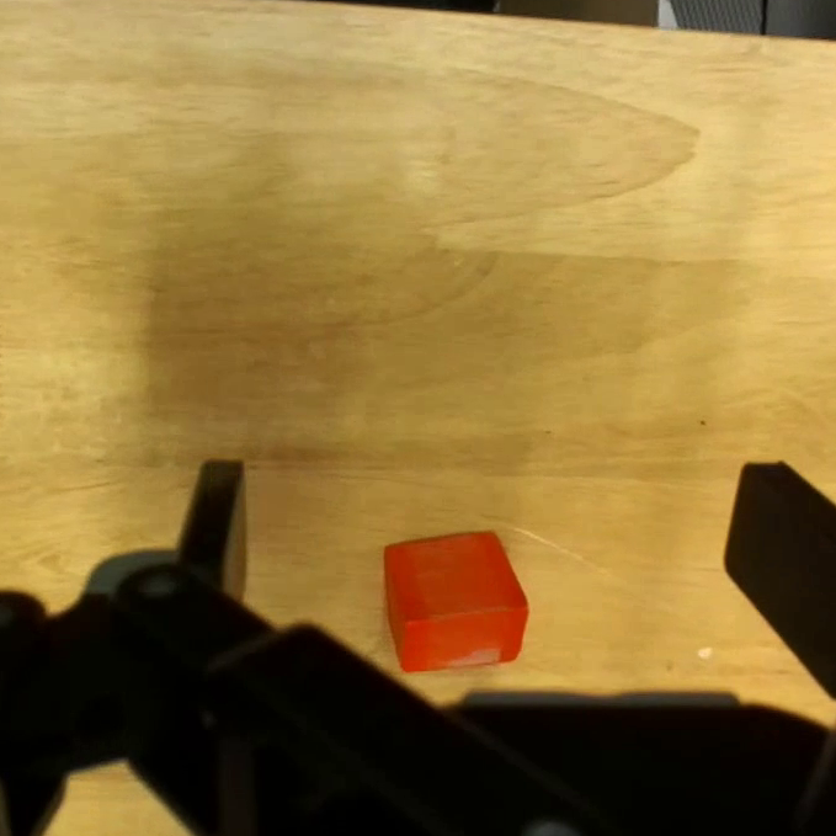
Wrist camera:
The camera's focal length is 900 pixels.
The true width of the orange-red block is 4.3 cm.
